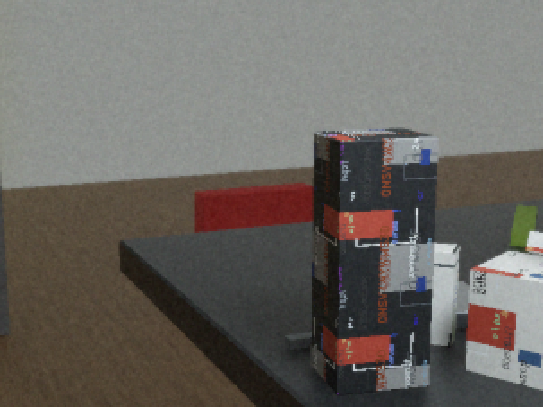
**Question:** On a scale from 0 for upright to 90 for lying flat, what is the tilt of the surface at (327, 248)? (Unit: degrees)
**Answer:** 0

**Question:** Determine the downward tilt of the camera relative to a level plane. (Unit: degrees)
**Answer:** 11

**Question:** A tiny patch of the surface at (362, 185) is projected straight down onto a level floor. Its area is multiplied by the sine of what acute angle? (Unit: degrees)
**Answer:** 0

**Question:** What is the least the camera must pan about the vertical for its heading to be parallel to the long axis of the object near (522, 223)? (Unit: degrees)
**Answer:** 17

